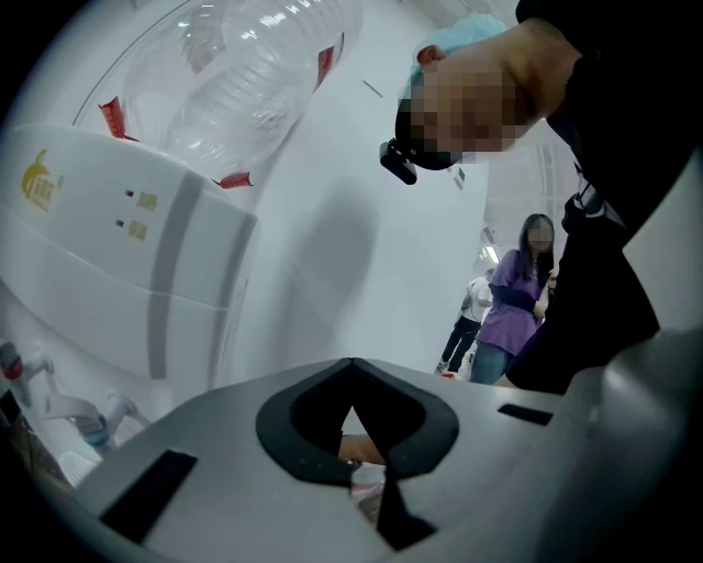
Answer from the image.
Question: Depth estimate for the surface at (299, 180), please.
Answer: About 31.3 cm.

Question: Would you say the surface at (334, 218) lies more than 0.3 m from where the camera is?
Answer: Yes.

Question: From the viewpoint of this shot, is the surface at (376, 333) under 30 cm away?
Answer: No.

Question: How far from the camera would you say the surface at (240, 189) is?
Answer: About 25.7 cm.

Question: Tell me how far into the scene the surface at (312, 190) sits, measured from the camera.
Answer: About 33.2 cm.

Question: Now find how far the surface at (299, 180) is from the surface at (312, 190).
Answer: About 3.5 cm.

